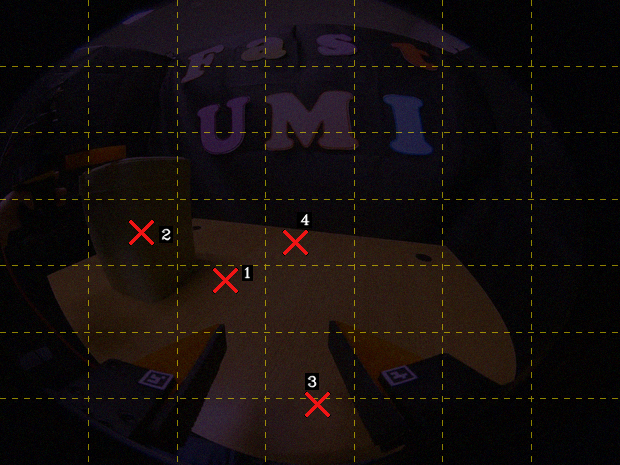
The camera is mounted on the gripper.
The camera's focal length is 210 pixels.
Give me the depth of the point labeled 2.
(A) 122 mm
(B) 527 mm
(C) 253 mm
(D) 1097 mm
C
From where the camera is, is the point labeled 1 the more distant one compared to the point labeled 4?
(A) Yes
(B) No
B
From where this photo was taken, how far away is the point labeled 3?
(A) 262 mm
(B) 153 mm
B
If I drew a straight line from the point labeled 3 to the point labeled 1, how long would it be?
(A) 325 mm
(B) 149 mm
A
